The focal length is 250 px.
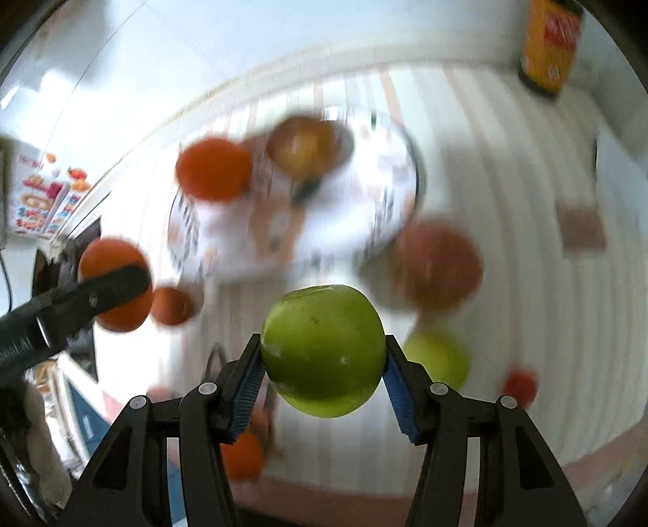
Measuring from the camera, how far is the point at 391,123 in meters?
0.183

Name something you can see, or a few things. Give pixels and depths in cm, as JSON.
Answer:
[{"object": "reddish apple", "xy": [440, 266], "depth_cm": 13.4}, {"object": "green apple", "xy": [324, 351], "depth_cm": 8.2}]

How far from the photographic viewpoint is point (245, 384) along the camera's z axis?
3.02 inches

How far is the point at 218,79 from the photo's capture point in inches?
9.40

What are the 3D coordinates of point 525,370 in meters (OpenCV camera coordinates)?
(0.171, 0.080, 0.147)

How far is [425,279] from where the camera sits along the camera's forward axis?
5.48 inches

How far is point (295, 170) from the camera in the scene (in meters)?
0.192

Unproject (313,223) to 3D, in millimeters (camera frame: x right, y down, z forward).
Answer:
(-8, -45, 217)

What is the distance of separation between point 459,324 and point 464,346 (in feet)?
0.062

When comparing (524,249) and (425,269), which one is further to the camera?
(524,249)

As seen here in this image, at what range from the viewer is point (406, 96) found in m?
0.211

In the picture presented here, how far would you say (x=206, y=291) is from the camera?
25.9cm

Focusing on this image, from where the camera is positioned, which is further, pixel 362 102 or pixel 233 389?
pixel 362 102

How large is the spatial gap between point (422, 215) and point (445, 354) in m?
0.115

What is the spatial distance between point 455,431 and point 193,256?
276mm

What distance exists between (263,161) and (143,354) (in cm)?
32.0

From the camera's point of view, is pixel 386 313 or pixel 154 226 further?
pixel 154 226

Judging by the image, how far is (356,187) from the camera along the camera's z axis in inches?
8.19
